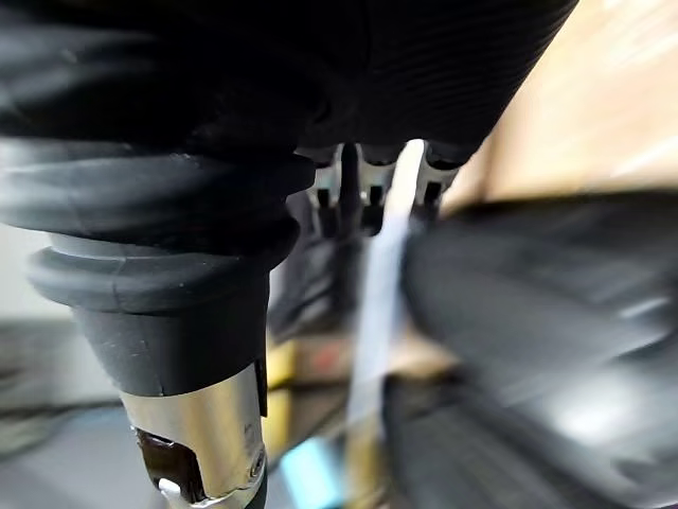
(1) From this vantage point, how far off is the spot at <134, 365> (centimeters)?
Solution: 7.5 centimeters
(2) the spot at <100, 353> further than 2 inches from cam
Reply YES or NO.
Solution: YES
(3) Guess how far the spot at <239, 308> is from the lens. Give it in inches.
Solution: 3.1 inches
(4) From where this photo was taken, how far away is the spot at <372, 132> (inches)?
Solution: 3.5 inches
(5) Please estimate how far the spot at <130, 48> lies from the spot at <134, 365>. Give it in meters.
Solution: 0.065 meters
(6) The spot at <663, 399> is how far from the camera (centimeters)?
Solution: 14.6 centimeters
